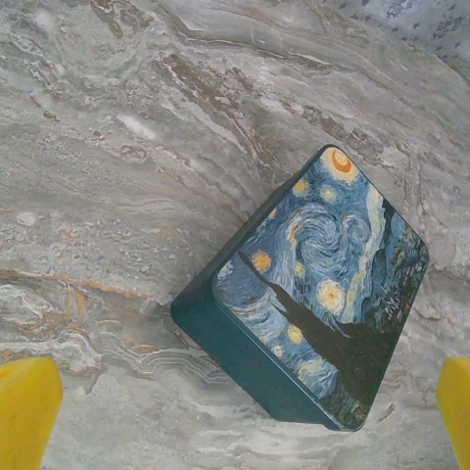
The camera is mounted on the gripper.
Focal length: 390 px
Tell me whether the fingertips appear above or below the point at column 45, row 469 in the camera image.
Above

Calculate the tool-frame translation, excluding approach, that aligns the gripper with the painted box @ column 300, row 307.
3.2 cm right, 6.8 cm down

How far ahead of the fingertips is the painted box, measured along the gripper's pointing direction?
Approximately 12.3 cm

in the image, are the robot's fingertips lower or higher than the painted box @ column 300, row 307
Lower

